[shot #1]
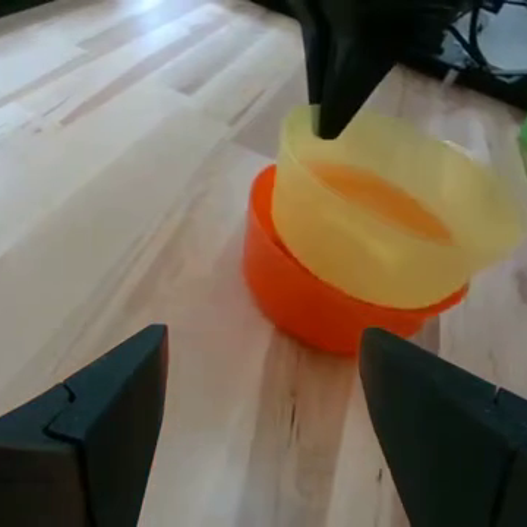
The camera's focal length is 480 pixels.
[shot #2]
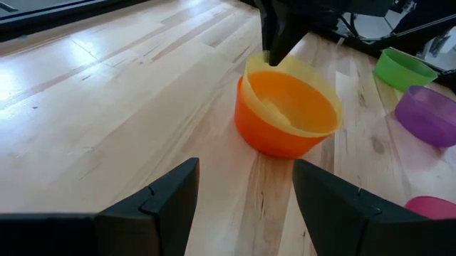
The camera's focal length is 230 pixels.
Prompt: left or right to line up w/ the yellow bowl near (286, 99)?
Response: With the gripper as reference, the yellow bowl near (286, 99) sits to the right.

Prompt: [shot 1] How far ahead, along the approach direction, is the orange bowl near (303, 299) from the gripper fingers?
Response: The axial distance from the jaws to the orange bowl near (303, 299) is 0.102 m.

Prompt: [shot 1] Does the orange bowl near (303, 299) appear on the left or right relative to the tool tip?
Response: To line up with the orange bowl near (303, 299), the gripper must shift right.

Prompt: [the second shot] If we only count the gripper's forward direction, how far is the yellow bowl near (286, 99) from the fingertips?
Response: The forward offset of the yellow bowl near (286, 99) from the gripper's fingertips along the gripper's pointing direction is 0.190 m.

